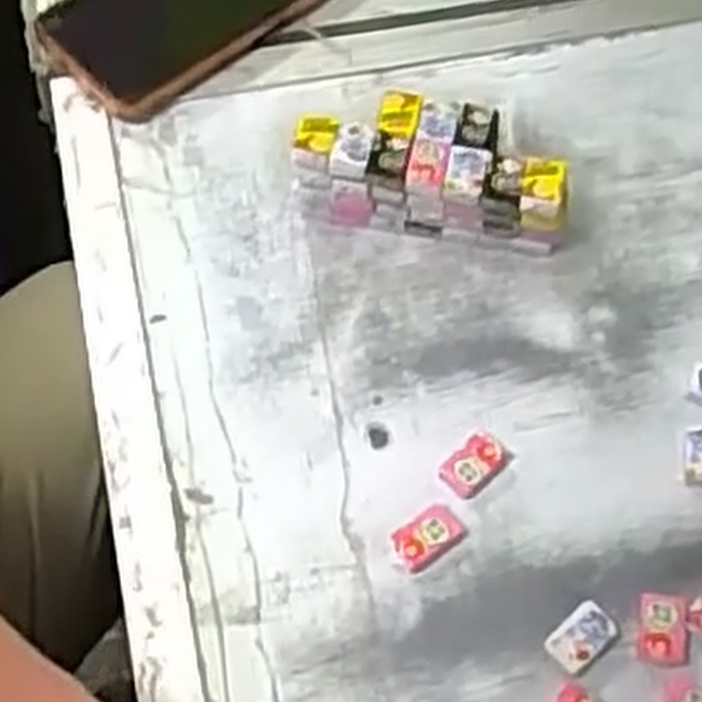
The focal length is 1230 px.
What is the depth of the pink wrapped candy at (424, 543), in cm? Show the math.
Opposite edges: (396, 561), (458, 515)
Real size ~ 3.1 cm
Apparent size = sqrt((458 - 396)**2 + (561 - 515)**2) = 77 px
Depth = focal length * real size / apparent size = 1230 * 3.1 / 77 = 49.5 cm
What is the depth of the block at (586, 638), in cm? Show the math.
Opposite edges: (557, 665), (608, 614)
Real size ~ 2.8 cm
Apparent size = sqrt((608 - 557)**2 + (665 - 614)**2) = 72 px
Depth = focal length * real size / apparent size = 1230 * 2.8 / 72 = 47.8 cm
